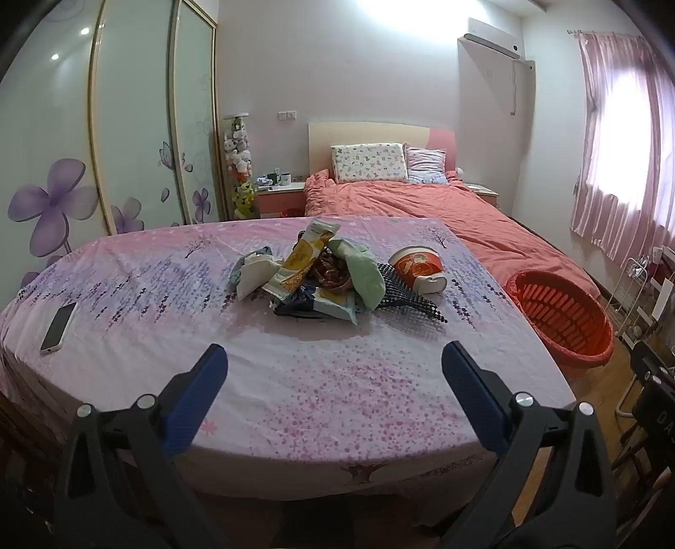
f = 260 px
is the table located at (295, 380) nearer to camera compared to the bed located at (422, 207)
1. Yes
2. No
1
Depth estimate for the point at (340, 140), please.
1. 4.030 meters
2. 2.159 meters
2
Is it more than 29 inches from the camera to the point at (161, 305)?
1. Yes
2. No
2
